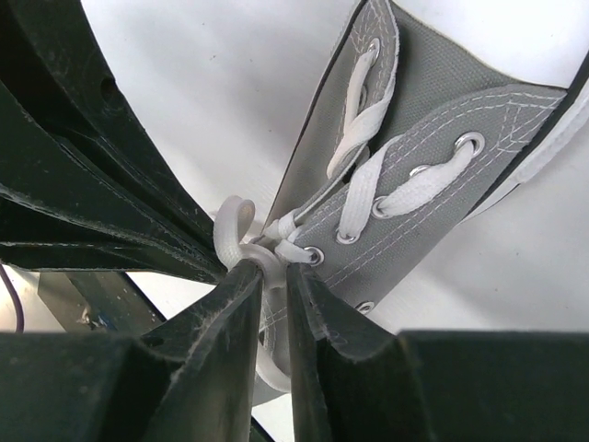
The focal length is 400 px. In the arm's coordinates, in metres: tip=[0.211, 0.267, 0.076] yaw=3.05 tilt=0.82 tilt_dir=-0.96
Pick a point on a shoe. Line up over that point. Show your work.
Shoe: at (465, 83)
Going straight down, the gripper lands at: (273, 267)
Error right in the picture ≈ 0.054 m
Error up in the picture ≈ 0.066 m
Picture right, in the arm's axes = (cos(yaw), sin(yaw)) = (cos(3.05), sin(3.05)) = (-0.996, 0.091)
Picture up, in the arm's axes = (-sin(yaw), cos(yaw)) = (-0.091, -0.996)
Move = error right × picture right + error up × picture up = 0.054 × (-0.996, 0.091) + 0.066 × (-0.091, -0.996) = (-0.060, -0.061) m
New position = tip + move = (0.211, 0.267) + (-0.060, -0.061) = (0.151, 0.206) m
Length of the move = √((-0.060)² + (-0.061)²) = 0.086 m
Lined up before moving (within 0.02 m)? 0.086 ≥ 0.02, so no
